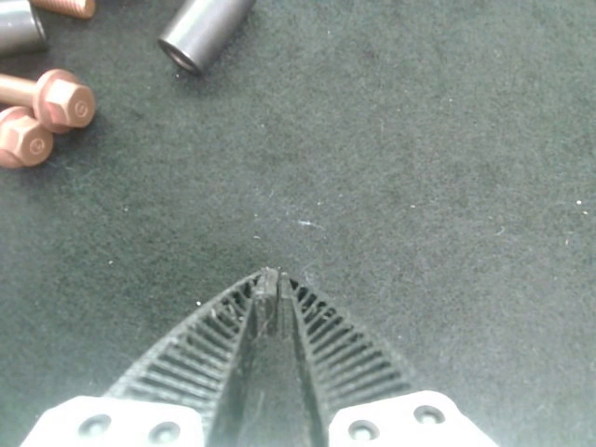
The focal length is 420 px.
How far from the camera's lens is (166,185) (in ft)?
0.50

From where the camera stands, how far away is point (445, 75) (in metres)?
0.15

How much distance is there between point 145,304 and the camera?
0.481 feet

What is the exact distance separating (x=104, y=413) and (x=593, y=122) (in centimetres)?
17.0

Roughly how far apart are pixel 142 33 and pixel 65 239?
8.2 cm

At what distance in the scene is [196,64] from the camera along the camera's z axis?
0.458 feet

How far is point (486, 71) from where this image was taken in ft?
0.50

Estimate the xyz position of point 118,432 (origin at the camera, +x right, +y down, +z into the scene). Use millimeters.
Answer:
(-29, 36, 70)

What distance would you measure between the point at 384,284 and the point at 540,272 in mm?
52

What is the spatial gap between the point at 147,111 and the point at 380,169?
88mm

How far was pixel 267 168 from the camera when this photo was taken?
0.15m

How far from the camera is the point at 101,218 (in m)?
0.15

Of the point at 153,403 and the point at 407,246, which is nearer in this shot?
the point at 153,403

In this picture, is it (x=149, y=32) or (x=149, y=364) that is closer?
(x=149, y=364)

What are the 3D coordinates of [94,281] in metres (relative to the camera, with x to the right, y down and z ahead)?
(-0.069, 0.023, 0.148)

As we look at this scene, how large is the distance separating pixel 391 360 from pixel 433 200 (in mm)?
72

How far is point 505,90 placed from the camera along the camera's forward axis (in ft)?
0.50

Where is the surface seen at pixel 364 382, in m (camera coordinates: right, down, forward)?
(0.015, 0.034, 0.087)

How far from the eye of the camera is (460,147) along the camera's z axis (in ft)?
0.49

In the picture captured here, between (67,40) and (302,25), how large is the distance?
90 millimetres
